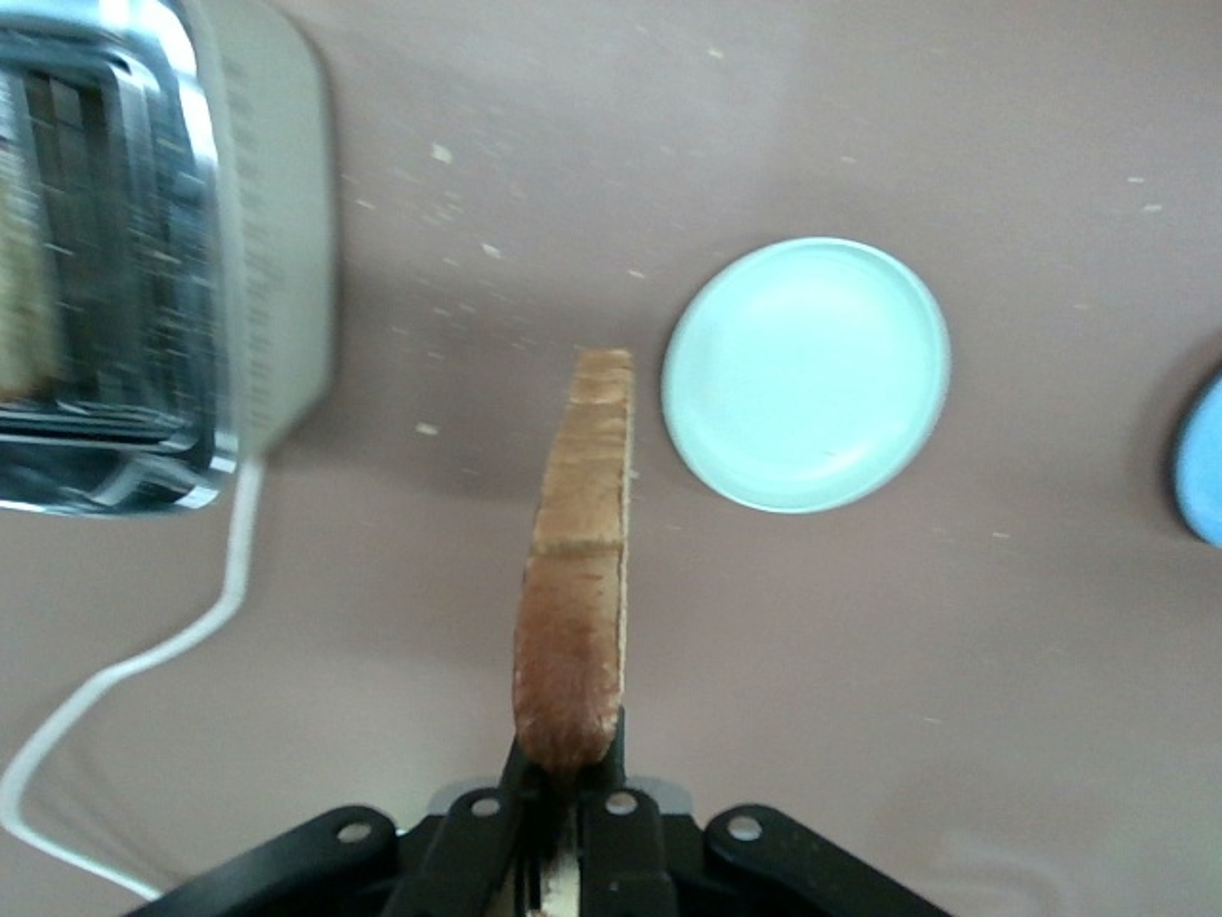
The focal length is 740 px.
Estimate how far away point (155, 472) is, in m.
0.342
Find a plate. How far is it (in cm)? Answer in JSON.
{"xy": [808, 362], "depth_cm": 53.1}
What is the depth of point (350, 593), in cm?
57.9
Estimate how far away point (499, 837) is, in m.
0.108
